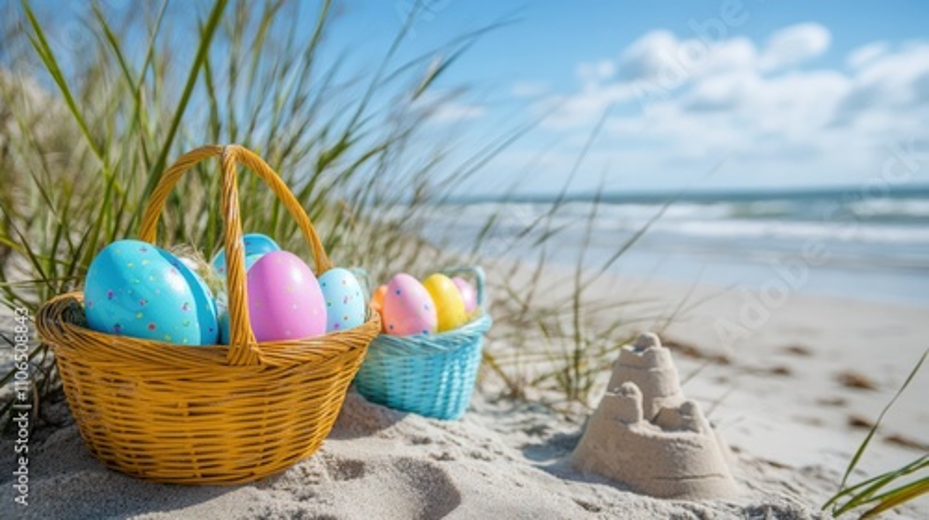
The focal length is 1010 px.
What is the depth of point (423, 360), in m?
0.731
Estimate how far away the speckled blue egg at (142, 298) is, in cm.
58.0
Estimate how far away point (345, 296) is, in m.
0.658
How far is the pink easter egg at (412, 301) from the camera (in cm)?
73.3
